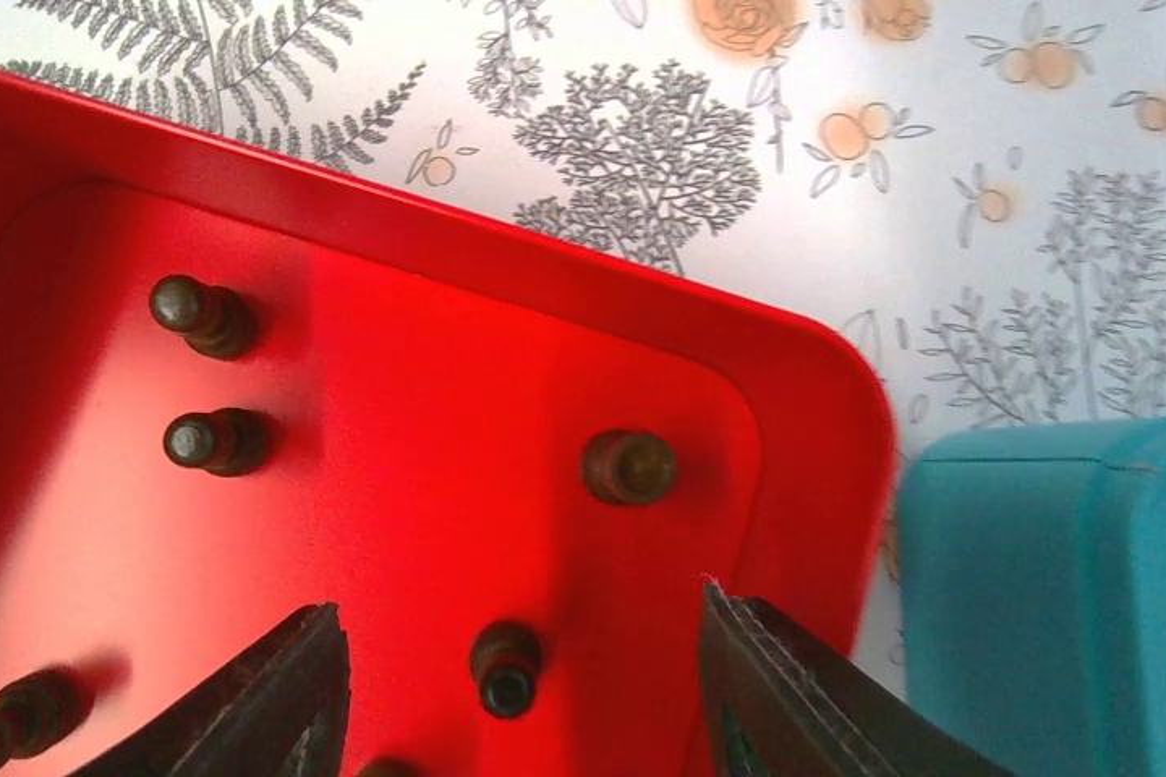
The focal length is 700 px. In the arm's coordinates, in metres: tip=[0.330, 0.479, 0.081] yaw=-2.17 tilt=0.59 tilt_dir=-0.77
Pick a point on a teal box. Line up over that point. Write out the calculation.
Teal box: at (1053, 513)
Going straight down, the gripper lands at: (511, 584)
Gap right in the image ≈ 0.092 m
Gap up in the image ≈ 0.016 m
Image right, in the arm's axes = (cos(yaw), sin(yaw)) = (cos(-2.17), sin(-2.17)) = (-0.564, -0.826)
Image up, in the arm's axes = (-sin(yaw), cos(yaw)) = (0.826, -0.564)
Move = gap right · image right + gap up · image up = 0.092 · (-0.564, -0.826) + 0.016 · (0.826, -0.564) = (-0.039, -0.085) m
Target = tip + move = (0.330, 0.479) + (-0.039, -0.085) = (0.291, 0.394) m
Distance to move = √((-0.039)² + (-0.085)²) = 0.094 m
Lined up before moving (within 0.02 m)? 0.094 ≥ 0.02, so no
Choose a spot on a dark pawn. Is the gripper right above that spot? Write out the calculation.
Dark pawn: at (200, 311)
Going straight down, the gripper lands at: (511, 584)
Gap right in the image ≈ -0.063 m
Gap up in the image ≈ 0.056 m
Image right, in the arm's axes = (cos(yaw), sin(yaw)) = (cos(-2.17), sin(-2.17)) = (-0.564, -0.826)
Image up, in the arm's axes = (-sin(yaw), cos(yaw)) = (0.826, -0.564)
Move = gap right · image right + gap up · image up = -0.063 · (-0.564, -0.826) + 0.056 · (0.826, -0.564) = (0.082, 0.020) m
Target = tip + move = (0.330, 0.479) + (0.082, 0.020) = (0.412, 0.499) m
Distance to move = √(0.082² + 0.020²) = 0.084 m
Lined up (within 0.02 m)? 0.084 ≥ 0.02, so no
